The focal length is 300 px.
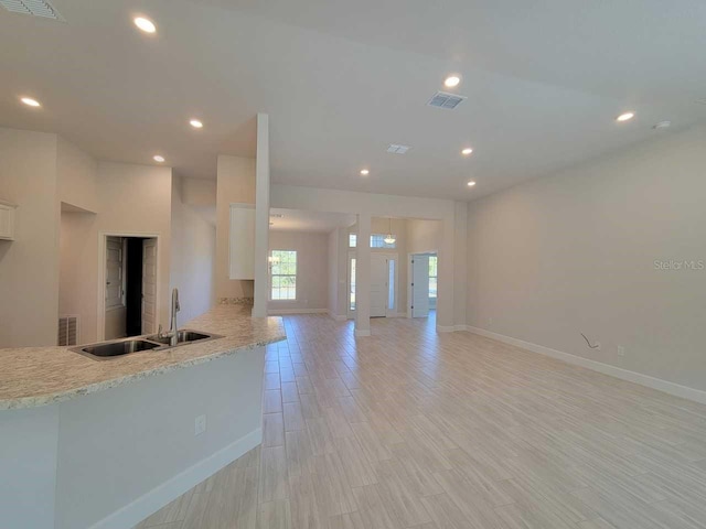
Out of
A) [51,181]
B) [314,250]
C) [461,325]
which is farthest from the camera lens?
[314,250]

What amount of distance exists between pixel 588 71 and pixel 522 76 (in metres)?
0.52

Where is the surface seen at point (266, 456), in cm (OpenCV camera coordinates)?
(-67, 149, 232)

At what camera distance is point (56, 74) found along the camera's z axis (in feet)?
8.77

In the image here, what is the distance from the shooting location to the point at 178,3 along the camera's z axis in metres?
1.95

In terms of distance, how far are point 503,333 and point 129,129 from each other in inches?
279

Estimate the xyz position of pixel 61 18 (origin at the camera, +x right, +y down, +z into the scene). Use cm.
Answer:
(-199, -168, 205)

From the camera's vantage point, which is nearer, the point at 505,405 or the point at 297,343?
the point at 505,405

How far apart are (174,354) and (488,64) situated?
310 centimetres

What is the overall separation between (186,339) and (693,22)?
4246 mm

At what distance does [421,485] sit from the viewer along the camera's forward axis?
202cm

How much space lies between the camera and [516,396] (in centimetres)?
347

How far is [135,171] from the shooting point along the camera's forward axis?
5102mm

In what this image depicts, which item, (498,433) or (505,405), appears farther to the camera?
(505,405)

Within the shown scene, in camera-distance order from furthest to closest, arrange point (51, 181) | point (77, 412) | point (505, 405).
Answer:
point (51, 181), point (505, 405), point (77, 412)

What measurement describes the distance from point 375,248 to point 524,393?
6.49m

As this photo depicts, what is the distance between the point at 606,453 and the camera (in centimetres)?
238

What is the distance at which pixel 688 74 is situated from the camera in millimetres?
2555

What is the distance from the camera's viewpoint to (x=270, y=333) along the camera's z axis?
7.49 feet

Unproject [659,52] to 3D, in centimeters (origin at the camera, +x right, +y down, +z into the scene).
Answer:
(235, -163, 231)

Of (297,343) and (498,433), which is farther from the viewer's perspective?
(297,343)

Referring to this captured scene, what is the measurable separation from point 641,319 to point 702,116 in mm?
2410

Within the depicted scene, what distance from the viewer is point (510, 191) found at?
609cm
